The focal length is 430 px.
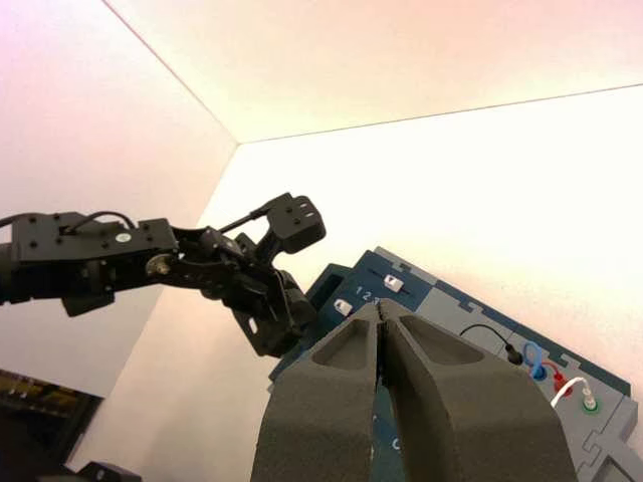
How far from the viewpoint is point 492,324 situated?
0.41 meters

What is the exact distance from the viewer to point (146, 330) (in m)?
0.85

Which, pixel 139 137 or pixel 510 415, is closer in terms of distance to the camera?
pixel 510 415

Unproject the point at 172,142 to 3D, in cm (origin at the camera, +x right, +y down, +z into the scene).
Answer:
(-30.7, -20.6, 90.9)

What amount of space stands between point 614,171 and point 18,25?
90.0 centimetres

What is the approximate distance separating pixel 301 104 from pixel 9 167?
0.49 m

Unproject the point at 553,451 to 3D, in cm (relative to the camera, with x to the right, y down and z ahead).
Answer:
(3.8, 3.5, 6.7)

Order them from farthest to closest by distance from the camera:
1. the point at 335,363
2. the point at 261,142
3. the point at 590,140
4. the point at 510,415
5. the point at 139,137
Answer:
the point at 261,142, the point at 139,137, the point at 590,140, the point at 335,363, the point at 510,415

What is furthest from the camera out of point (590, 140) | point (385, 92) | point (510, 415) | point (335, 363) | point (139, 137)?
point (139, 137)

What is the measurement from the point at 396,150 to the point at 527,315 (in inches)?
14.87

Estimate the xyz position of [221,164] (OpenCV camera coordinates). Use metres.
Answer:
(-0.229, -0.179, 1.009)

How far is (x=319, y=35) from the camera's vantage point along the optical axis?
0.68 m

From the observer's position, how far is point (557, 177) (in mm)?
543

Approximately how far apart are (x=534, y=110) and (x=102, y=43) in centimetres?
75.8

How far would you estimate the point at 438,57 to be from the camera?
2.076ft

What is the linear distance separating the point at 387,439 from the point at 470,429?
0.36 meters

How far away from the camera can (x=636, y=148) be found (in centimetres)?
50.5

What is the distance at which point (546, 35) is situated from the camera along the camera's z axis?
0.54 m

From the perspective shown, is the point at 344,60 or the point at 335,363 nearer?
the point at 335,363

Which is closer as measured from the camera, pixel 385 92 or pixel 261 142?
pixel 385 92

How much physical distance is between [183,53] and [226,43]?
114 mm

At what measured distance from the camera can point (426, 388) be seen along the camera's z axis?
85mm

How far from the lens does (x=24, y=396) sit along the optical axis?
0.98 metres
